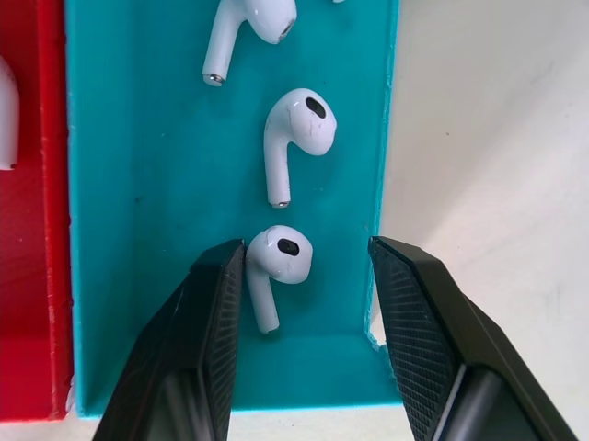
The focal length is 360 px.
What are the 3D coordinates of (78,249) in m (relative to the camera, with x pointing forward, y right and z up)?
(0.071, -0.042, -0.006)

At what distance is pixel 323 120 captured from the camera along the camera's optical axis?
0.091 metres

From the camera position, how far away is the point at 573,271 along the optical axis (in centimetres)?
13.6

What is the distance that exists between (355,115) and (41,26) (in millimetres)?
79

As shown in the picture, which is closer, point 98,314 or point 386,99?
point 98,314

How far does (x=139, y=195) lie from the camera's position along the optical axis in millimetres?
100

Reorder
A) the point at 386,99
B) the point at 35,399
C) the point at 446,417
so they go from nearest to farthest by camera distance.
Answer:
the point at 446,417 < the point at 35,399 < the point at 386,99

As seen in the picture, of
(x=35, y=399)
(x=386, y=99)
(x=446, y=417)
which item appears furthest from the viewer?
(x=386, y=99)

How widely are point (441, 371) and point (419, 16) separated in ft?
0.339

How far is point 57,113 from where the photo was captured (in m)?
0.071

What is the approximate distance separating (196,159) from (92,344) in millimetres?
53

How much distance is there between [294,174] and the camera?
4.24 inches

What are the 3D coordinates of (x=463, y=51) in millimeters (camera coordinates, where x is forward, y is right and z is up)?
(117, 57, 55)

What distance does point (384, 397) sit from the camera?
3.39 inches

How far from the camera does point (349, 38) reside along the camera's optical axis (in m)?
0.105

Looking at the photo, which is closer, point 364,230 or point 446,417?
point 446,417

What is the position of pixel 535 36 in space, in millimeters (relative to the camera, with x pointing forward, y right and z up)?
(120, 83, 62)

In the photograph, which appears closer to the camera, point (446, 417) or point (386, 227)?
point (446, 417)

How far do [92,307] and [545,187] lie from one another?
0.147 meters

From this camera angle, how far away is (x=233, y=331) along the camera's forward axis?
0.250 feet

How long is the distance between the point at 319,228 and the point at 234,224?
2.6cm

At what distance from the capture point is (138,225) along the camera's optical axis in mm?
101

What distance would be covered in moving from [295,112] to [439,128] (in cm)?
5.8
